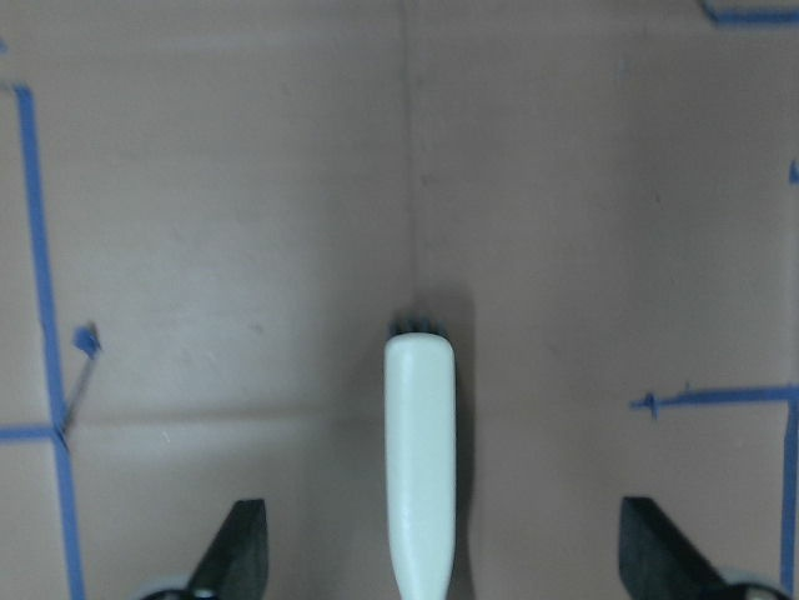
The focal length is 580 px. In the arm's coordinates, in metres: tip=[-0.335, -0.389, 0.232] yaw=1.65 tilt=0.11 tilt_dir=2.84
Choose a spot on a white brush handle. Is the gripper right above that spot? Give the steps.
White brush handle: at (420, 359)
Spot straight below the gripper: (414, 397)
Gap right in the image ≈ 0.004 m
Gap up in the image ≈ 0.023 m
Image right, in the arm's axes = (cos(yaw), sin(yaw)) = (cos(1.65), sin(1.65)) = (-0.079, 0.997)
Image up, in the arm's axes = (-sin(yaw), cos(yaw)) = (-0.997, -0.079)
Move = gap right × image right + gap up × image up = 0.004 × (-0.079, 0.997) + 0.023 × (-0.997, -0.079) = (-0.023, 0.002) m
Goal = tip + move = (-0.335, -0.389) + (-0.023, 0.002) = (-0.358, -0.387) m
Distance to move = √((-0.023)² + 0.002²) = 0.023 m
Lined up (within 0.02 m)? 0.023 ≥ 0.02, so no
